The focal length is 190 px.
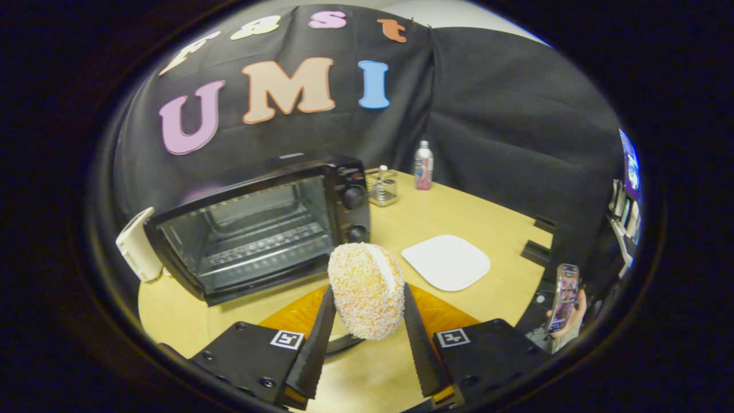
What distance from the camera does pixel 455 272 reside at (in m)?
0.29

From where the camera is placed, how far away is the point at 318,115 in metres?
0.62

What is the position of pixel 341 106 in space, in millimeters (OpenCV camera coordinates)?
(-119, -513, 657)

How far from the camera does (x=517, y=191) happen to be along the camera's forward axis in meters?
0.70

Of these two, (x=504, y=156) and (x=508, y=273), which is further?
(x=504, y=156)

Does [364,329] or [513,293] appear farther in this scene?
[513,293]

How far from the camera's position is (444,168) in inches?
39.97

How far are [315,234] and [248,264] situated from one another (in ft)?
0.48

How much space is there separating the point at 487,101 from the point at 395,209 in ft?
2.58

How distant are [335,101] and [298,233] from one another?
2.075 feet

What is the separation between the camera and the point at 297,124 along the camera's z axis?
60.0cm

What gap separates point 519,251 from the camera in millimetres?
312

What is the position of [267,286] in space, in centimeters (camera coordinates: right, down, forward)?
(-16.3, 13.2, 24.7)

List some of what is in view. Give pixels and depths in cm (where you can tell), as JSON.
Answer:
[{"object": "plate", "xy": [445, 261], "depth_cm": 31.0}, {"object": "toaster oven", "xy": [261, 226], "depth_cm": 38.7}, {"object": "wire basket", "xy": [382, 187]}, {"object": "table", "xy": [487, 223], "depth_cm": 42.7}, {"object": "bun", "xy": [367, 289], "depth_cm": 11.1}, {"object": "bottle", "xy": [423, 165], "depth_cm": 63.1}]

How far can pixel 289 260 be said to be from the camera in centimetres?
29.0

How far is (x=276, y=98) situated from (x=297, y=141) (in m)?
0.23

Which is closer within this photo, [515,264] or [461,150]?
[515,264]

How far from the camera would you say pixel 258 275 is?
25.2 centimetres
